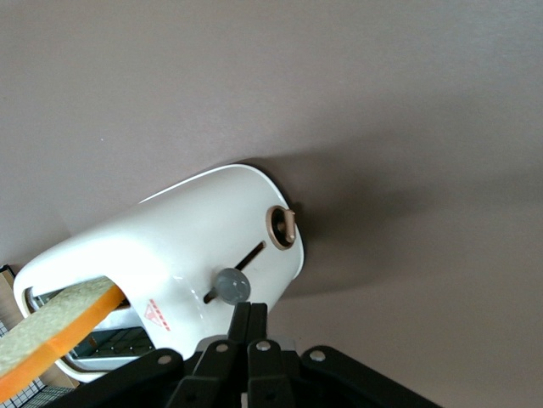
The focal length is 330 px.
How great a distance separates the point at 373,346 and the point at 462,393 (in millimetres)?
90

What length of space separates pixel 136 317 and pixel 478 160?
10.63 inches

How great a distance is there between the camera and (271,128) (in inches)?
11.80

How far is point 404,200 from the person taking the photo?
0.272 metres

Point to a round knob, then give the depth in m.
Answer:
[232, 286], 0.200 m

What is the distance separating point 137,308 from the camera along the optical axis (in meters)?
0.209

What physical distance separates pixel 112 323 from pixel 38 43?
1.169 feet

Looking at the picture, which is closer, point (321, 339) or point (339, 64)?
point (339, 64)

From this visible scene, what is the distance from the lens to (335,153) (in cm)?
28.3

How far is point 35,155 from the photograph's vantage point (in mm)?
473

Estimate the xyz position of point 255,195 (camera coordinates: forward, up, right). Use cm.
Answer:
(27.8, 0.8, -1.6)

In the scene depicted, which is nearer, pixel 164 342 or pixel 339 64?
pixel 164 342

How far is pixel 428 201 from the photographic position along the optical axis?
0.265m

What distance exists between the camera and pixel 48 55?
38.8cm

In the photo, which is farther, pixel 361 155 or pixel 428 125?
pixel 361 155

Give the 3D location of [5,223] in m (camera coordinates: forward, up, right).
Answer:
(0.586, -0.033, -0.488)

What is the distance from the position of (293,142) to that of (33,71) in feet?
1.182

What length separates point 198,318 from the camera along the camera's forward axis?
197mm
